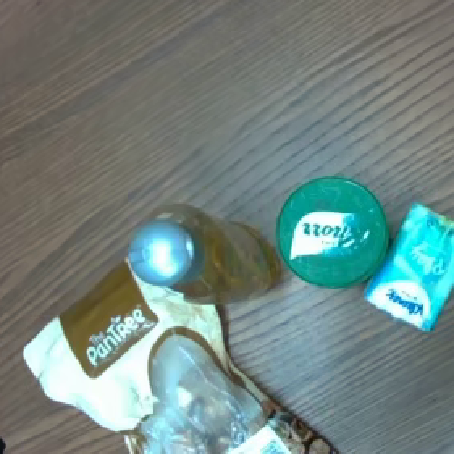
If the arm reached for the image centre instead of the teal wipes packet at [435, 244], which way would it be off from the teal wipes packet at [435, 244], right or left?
left
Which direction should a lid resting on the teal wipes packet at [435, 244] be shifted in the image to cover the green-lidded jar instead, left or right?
left
